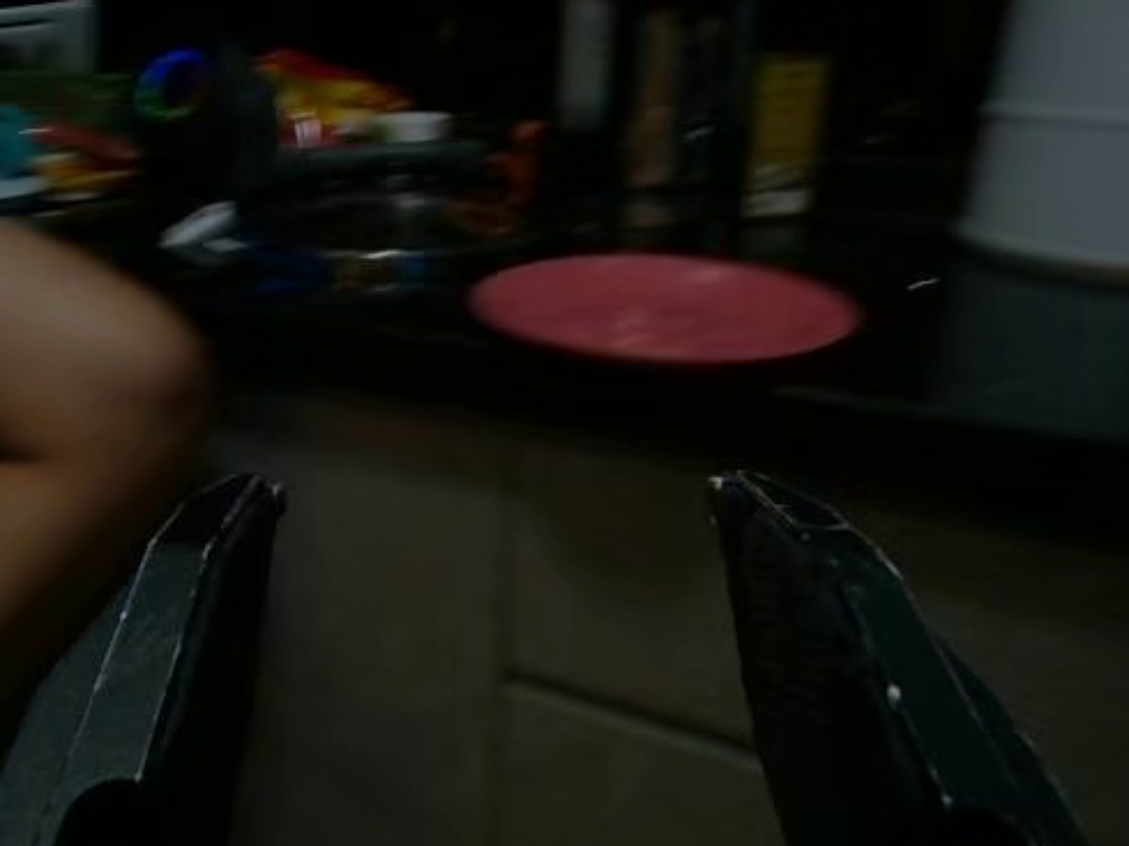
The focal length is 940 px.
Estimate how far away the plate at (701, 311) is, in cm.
51.8
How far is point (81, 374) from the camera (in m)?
0.519
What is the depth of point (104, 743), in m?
0.066
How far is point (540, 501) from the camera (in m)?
0.564
